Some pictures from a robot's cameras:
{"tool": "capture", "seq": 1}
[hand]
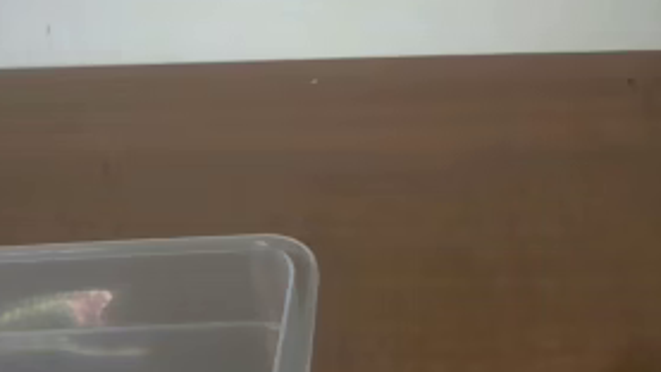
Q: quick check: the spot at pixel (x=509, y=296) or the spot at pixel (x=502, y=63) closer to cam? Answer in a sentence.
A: The nearer to the camera, of the spot at pixel (x=509, y=296) and the spot at pixel (x=502, y=63), is the spot at pixel (x=509, y=296).
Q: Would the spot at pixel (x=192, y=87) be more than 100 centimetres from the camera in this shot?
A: No.
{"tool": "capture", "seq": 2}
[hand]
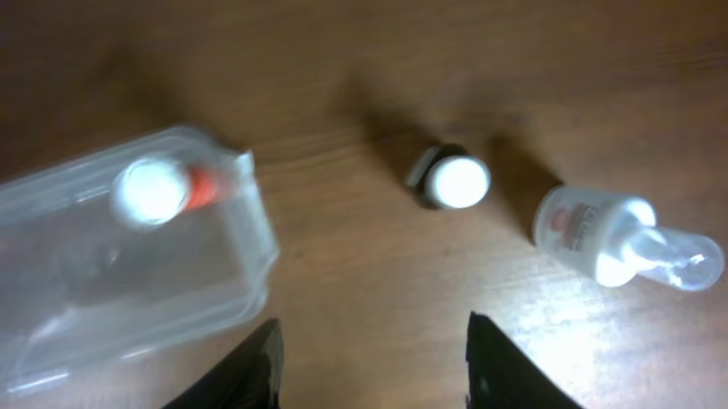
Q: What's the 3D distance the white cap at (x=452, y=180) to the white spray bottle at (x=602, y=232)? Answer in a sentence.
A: The Euclidean distance from the white cap at (x=452, y=180) to the white spray bottle at (x=602, y=232) measures 10.8 centimetres.
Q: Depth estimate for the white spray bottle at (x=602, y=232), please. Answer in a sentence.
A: The white spray bottle at (x=602, y=232) is at a depth of 23.8 centimetres.
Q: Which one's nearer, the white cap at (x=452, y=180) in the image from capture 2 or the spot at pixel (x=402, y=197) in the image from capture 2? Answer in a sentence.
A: Of the spot at pixel (x=402, y=197) in the image from capture 2 and the white cap at (x=452, y=180) in the image from capture 2, the one nearer the lens is the white cap at (x=452, y=180) in the image from capture 2.
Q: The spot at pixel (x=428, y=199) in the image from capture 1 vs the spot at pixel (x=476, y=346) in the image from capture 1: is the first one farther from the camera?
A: Yes.
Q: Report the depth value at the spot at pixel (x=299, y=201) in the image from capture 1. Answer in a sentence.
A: The range from the camera to the spot at pixel (x=299, y=201) in the image from capture 1 is 45.8 centimetres.
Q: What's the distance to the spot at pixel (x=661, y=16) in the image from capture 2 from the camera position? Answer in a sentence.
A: The spot at pixel (x=661, y=16) in the image from capture 2 appears at a camera distance of 30.9 centimetres.
